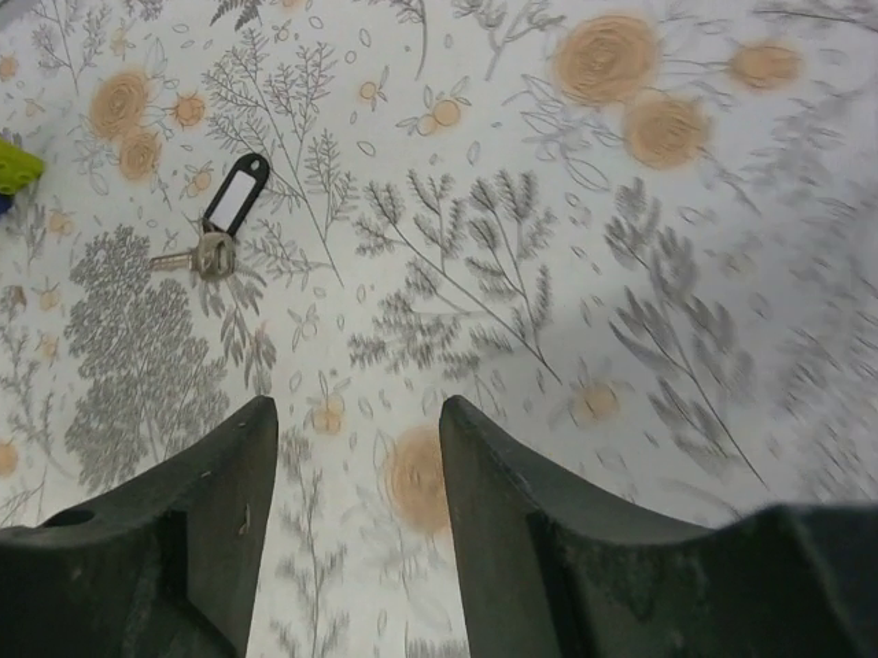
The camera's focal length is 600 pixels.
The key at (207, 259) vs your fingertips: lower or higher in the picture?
higher
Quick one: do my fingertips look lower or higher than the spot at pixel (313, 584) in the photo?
higher
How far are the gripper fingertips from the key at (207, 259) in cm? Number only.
17.7
